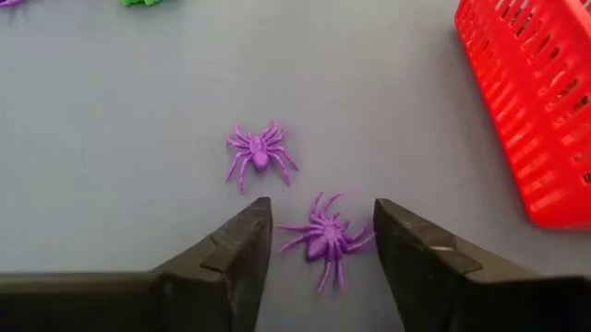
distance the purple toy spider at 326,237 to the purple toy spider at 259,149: 4cm
